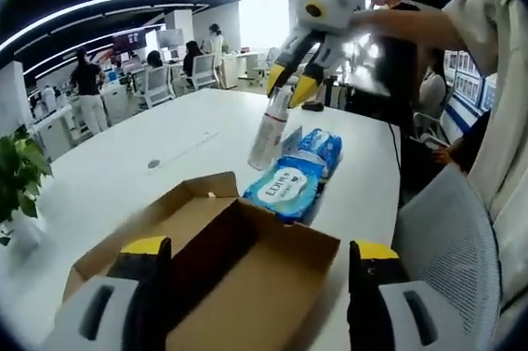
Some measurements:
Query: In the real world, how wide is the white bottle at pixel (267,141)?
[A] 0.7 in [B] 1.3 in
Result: [B]
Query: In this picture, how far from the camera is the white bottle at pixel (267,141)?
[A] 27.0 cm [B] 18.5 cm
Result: [A]
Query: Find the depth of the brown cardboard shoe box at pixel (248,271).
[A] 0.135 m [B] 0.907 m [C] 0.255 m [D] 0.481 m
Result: [C]
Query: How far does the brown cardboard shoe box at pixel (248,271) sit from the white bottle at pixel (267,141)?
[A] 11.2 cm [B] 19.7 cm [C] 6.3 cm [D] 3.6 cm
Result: [B]
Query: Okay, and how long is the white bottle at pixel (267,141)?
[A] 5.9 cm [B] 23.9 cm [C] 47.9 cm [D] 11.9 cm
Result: [D]
